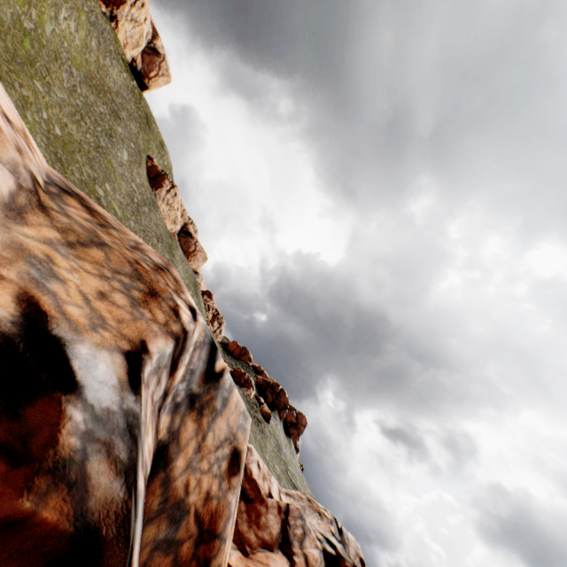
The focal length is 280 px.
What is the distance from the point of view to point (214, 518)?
205 inches

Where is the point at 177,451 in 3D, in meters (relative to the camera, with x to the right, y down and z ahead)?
(-1.75, 2.78, 4.69)

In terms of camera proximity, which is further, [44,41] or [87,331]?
[44,41]

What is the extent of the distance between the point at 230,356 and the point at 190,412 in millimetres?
64661

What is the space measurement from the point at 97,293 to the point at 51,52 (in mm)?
38801

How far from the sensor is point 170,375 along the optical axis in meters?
4.25

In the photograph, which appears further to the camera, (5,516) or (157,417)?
(157,417)

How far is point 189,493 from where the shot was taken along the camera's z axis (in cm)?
476

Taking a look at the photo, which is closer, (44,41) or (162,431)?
(162,431)

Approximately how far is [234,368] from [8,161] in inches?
2475

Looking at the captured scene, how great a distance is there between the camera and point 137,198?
4234 centimetres

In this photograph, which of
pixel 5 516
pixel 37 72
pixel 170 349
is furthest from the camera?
pixel 37 72

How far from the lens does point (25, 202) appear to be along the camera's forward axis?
307 centimetres

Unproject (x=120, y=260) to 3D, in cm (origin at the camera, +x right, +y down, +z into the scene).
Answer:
(-232, -32, 405)

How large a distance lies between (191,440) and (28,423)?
12.1 ft

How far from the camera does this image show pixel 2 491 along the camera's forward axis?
157cm

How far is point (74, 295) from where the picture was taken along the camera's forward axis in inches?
114

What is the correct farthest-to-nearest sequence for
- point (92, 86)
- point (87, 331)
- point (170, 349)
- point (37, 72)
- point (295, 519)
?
point (92, 86) > point (37, 72) > point (295, 519) > point (170, 349) > point (87, 331)

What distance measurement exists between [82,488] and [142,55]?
301ft

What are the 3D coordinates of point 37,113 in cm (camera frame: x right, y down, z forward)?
(-1936, -1336, 2233)

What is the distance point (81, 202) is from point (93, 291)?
2297 millimetres

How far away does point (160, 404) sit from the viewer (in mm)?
4148

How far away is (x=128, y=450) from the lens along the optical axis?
8.02ft
